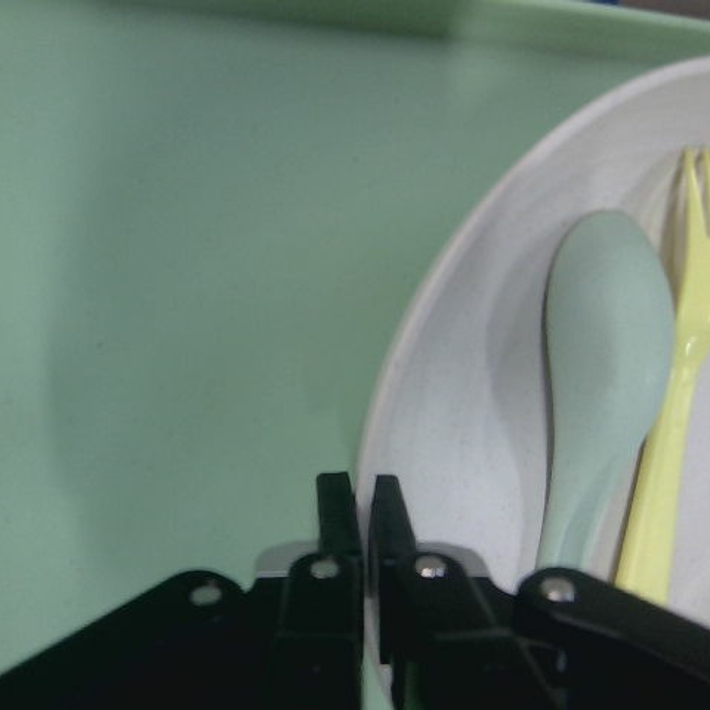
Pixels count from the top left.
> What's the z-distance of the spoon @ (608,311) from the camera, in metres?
0.190 metres
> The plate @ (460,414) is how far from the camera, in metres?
0.195 metres
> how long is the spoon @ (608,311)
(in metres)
0.094 metres
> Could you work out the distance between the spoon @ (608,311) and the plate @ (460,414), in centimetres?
4.9 centimetres
